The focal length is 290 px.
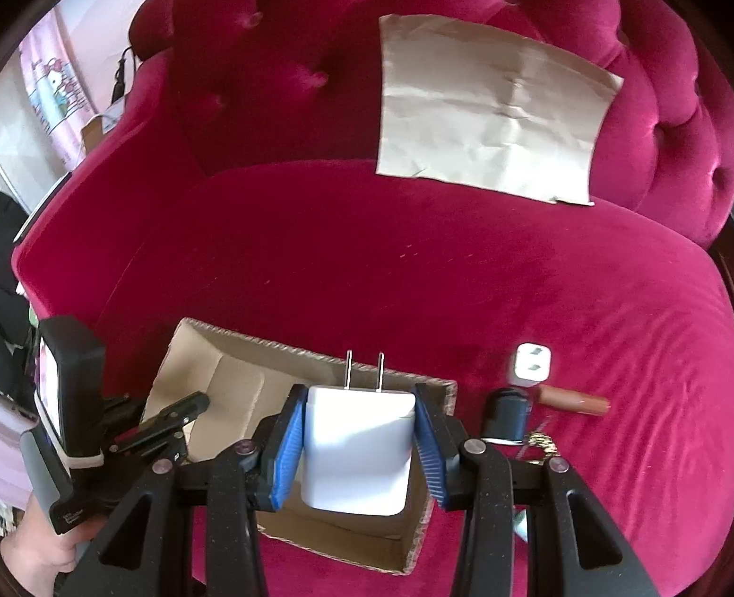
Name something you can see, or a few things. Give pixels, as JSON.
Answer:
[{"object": "pink cartoon hanging", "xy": [52, 90]}]

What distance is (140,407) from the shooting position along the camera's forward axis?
0.170 m

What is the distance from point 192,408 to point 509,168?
44.2cm

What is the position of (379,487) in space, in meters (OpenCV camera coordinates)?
(0.005, 0.069, 0.090)

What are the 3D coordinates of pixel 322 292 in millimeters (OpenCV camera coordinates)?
(-43, -6, 274)

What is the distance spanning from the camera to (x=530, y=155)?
0.311m

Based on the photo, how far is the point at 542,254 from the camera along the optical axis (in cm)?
26.7

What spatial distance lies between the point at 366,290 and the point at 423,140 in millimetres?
226

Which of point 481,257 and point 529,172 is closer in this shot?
point 481,257

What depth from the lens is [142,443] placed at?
0.434ft

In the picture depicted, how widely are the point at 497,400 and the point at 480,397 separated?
0.026 metres

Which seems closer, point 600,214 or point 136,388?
point 136,388

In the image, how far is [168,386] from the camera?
18.3 cm

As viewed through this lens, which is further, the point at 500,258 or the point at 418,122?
the point at 418,122

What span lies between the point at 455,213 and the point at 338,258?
5.58 inches

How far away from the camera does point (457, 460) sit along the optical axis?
0.067 m

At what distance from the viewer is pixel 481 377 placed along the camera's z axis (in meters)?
0.216

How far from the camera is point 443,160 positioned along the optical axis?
342 mm
